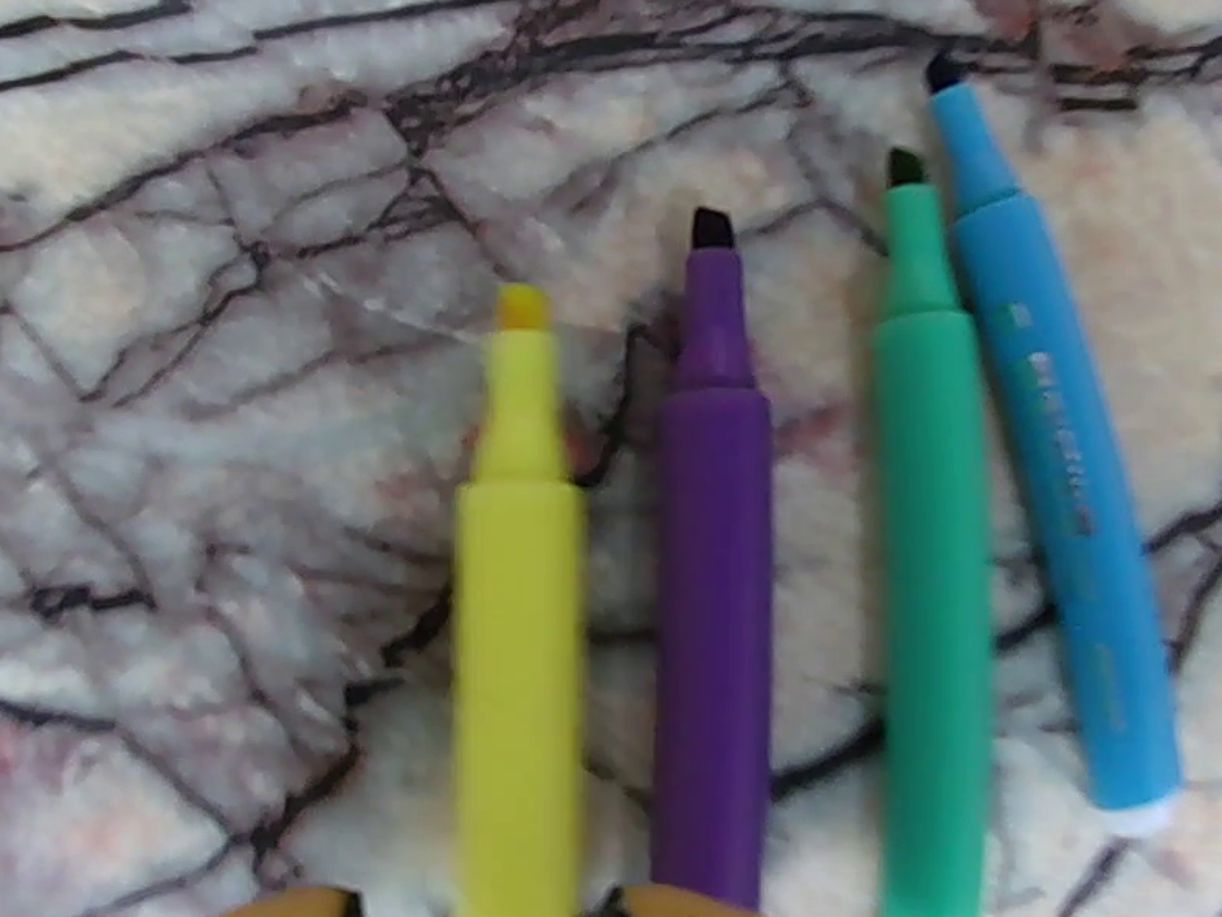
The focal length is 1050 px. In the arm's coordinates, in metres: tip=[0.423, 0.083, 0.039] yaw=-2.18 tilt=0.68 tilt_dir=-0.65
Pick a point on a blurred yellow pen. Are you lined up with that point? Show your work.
Blurred yellow pen: pixel (521, 587)
Spot straight below the gripper: (503, 790)
Error right in the picture ≈ 0.003 m
Error up in the picture ≈ 0.025 m
Picture right, in the arm's axes = (cos(yaw), sin(yaw)) = (cos(-2.18), sin(-2.18)) = (-0.572, -0.820)
Picture up, in the arm's axes = (-sin(yaw), cos(yaw)) = (0.820, -0.572)
Move = error right × picture right + error up × picture up = 0.003 × (-0.572, -0.820) + 0.025 × (0.820, -0.572) = (0.019, -0.017) m
Target = tip + move = (0.423, 0.083) + (0.019, -0.017) = (0.442, 0.066) m
Distance to move = √(0.019² + (-0.017)²) = 0.025 m
Lined up (within 0.02 m)? 0.025 ≥ 0.02, so no
